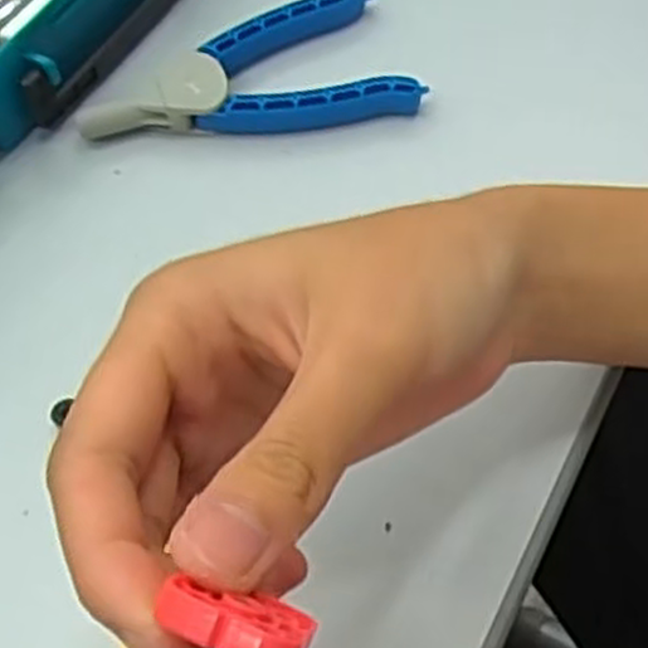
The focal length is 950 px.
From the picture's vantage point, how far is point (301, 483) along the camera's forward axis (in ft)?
0.601

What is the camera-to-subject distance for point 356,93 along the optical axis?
36.6 centimetres

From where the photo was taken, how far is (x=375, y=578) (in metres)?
0.285

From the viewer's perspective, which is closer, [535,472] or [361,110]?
[535,472]

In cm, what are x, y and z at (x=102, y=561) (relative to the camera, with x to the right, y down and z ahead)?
(-3.9, 4.2, 17.1)

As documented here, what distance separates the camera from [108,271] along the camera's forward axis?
0.353 metres

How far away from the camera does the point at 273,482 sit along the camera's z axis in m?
0.182

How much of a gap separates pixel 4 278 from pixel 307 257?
0.176 metres

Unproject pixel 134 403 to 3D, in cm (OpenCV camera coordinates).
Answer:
(-3.7, 1.6, 19.1)

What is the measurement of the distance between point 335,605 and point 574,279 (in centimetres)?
11.8

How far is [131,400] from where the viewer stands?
19.1 centimetres

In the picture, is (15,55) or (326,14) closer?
(15,55)

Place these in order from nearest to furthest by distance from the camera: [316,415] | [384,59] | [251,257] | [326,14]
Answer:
[316,415], [251,257], [326,14], [384,59]

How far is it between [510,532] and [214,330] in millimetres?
130

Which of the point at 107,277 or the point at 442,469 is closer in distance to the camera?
the point at 442,469

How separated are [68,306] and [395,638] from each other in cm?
16.3

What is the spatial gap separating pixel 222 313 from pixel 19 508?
13.6 centimetres

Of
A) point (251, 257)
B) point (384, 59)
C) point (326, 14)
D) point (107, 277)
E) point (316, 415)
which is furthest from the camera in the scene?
point (384, 59)

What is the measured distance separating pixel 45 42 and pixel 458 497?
22.6 centimetres

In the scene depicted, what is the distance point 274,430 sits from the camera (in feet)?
0.613

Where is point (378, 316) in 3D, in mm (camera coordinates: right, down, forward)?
(11, -2, 194)

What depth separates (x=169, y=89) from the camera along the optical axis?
368 mm

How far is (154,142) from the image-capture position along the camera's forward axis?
0.372 metres
